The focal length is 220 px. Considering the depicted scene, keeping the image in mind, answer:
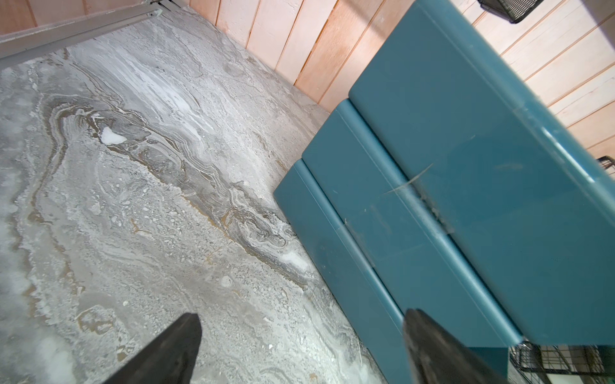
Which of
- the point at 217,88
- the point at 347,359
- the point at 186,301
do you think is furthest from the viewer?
the point at 217,88

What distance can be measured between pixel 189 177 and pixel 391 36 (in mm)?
222

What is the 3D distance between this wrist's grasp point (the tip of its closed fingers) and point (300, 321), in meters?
0.15

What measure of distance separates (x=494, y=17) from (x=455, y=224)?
1.310 ft

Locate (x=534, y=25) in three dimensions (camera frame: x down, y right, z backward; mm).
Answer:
(-250, 363, -336)

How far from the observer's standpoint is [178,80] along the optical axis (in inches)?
11.63

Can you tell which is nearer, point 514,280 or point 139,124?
point 514,280

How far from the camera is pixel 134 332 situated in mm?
161

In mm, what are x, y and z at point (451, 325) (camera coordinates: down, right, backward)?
(90, 111, -160)

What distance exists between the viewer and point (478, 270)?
14.0 cm

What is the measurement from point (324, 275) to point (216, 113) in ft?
0.81

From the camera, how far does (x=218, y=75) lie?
0.34 metres

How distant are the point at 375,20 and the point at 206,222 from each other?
0.41m

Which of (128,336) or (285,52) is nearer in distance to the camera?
(128,336)

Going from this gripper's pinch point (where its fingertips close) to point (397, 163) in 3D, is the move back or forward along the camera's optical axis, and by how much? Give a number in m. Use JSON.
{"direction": "forward", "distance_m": 0.061}

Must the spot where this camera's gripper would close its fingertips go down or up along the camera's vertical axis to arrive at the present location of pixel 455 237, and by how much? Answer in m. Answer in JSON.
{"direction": "up", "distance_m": 0.024}

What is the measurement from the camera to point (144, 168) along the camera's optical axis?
22.0 centimetres

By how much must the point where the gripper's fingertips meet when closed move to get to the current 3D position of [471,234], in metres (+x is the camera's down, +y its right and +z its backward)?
(-0.028, 0.109, -0.042)

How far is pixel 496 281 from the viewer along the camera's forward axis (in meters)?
0.14

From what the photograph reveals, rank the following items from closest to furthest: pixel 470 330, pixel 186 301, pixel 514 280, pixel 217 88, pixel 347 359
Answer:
1. pixel 514 280
2. pixel 470 330
3. pixel 186 301
4. pixel 347 359
5. pixel 217 88

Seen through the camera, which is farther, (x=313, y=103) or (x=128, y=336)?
(x=313, y=103)

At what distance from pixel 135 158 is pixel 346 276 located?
24.4 cm

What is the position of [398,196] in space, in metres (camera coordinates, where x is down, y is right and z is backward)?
(0.000, 0.071, -0.159)

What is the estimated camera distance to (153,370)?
6.7 centimetres

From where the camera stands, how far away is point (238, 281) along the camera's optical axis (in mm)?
214

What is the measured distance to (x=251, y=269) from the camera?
22.5cm

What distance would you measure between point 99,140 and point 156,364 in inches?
9.12
